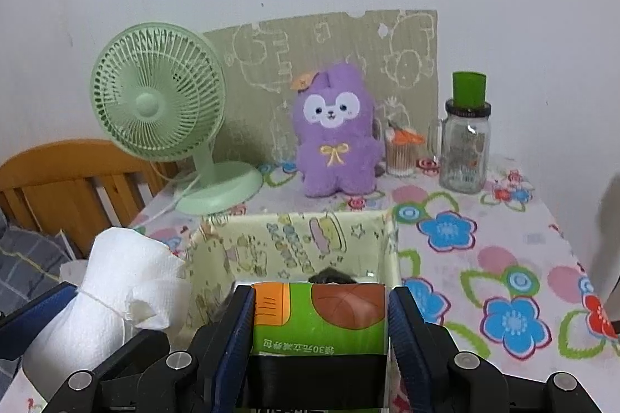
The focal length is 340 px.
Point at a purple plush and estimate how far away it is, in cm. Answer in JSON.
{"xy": [336, 132], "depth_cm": 51.8}
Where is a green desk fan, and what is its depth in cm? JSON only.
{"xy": [159, 107], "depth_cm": 41.0}
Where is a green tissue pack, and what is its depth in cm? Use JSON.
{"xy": [320, 323], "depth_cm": 10.6}
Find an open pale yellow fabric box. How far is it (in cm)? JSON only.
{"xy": [298, 245], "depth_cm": 35.0}
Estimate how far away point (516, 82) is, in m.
0.529
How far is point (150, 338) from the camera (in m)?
0.103
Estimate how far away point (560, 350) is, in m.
0.257
